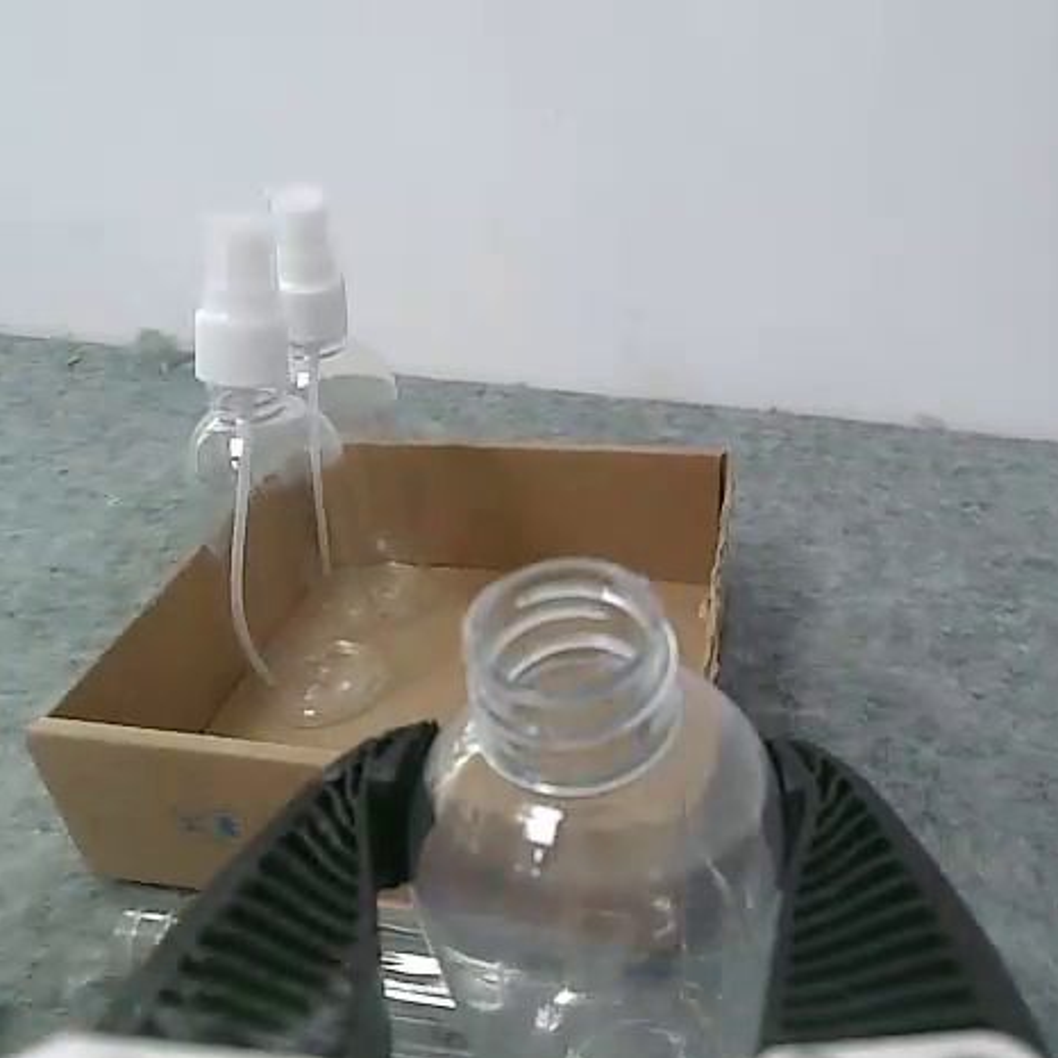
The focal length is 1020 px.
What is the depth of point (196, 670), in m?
0.30
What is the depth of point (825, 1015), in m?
0.08
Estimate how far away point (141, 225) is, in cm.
53.5
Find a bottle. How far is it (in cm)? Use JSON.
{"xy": [595, 895], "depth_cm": 10.9}
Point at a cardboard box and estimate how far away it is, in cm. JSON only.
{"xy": [166, 761], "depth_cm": 23.3}
